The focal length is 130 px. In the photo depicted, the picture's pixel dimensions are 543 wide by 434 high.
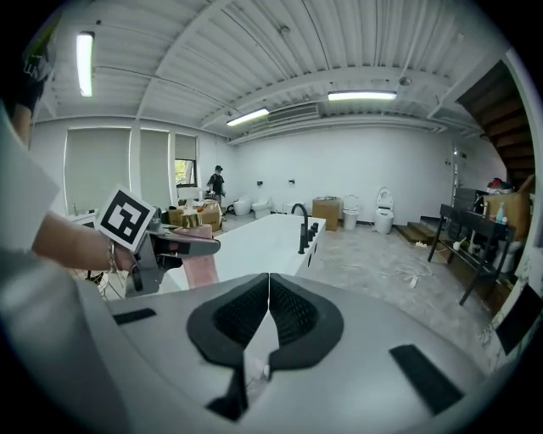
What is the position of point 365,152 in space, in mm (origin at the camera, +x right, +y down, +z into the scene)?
(2239, -1441, 2470)

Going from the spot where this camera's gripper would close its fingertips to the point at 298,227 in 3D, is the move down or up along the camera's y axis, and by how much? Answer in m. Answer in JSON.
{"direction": "down", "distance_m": 0.133}

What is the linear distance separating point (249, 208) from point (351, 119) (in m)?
3.710

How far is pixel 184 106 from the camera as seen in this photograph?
6.514ft

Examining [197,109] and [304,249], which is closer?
[304,249]

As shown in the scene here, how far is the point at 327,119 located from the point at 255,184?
9.094 ft

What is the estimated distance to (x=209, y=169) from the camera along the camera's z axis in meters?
3.605

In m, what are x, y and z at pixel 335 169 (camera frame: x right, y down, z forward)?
(1.617, -1.073, 2.919)

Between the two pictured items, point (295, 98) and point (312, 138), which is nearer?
point (295, 98)

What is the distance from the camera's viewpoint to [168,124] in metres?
2.322

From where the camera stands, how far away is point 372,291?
952 mm

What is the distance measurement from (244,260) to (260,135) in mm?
3496

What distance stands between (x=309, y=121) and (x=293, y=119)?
1.256 ft

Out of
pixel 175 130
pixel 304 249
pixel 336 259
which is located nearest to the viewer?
pixel 304 249

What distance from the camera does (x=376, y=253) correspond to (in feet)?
5.174

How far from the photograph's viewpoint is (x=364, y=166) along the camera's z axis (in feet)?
8.385

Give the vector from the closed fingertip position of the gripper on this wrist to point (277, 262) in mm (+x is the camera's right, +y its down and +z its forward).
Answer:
(76, 498, 1258)

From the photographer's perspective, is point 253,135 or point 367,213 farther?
point 253,135

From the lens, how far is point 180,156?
113.75 inches

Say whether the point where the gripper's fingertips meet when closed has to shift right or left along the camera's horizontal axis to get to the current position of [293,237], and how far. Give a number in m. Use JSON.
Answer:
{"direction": "right", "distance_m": 0.298}

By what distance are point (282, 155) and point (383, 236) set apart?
10.690ft

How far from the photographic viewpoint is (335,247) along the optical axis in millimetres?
1902

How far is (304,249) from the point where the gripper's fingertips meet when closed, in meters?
0.751

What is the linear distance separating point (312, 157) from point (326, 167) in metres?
0.453

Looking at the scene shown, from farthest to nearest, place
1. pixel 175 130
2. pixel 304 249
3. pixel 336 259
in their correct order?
pixel 175 130
pixel 336 259
pixel 304 249

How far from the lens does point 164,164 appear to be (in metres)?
2.571

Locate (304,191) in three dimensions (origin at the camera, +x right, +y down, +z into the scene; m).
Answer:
(0.918, -0.598, 3.438)
